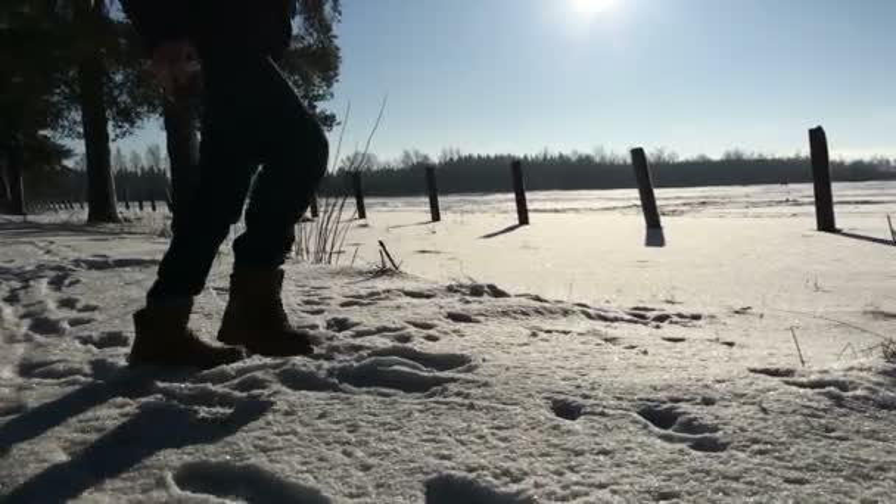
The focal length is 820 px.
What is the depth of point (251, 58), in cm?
209.9
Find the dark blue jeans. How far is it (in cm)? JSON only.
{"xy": [236, 171], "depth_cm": 210.6}
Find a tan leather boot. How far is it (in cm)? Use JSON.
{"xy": [174, 341], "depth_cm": 208.9}
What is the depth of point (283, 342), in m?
2.199
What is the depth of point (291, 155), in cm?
214.0
